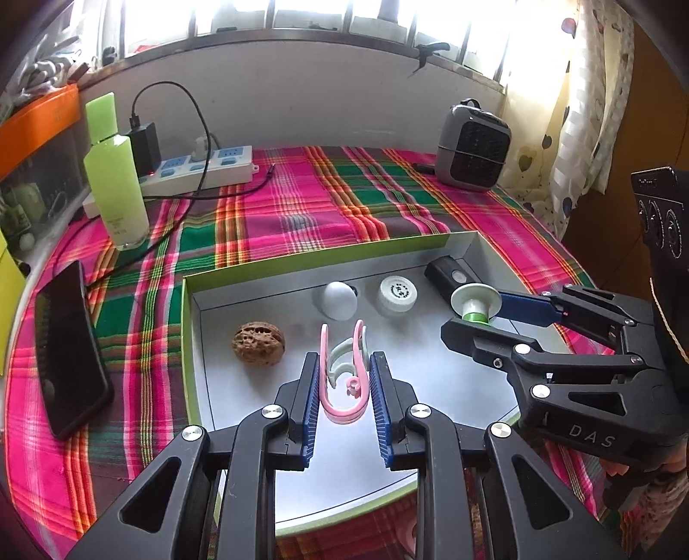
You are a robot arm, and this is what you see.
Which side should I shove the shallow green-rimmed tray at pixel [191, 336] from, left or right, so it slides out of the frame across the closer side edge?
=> Right
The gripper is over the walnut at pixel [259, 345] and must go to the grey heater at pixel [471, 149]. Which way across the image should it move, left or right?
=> Right
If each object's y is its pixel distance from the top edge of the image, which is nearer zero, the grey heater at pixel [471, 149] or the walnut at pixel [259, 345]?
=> The grey heater
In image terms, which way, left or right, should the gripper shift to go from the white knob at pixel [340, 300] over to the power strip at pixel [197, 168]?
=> Left
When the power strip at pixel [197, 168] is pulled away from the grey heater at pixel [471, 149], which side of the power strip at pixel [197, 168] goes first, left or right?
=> Left
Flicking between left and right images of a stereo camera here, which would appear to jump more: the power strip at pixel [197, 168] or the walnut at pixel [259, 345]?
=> The walnut
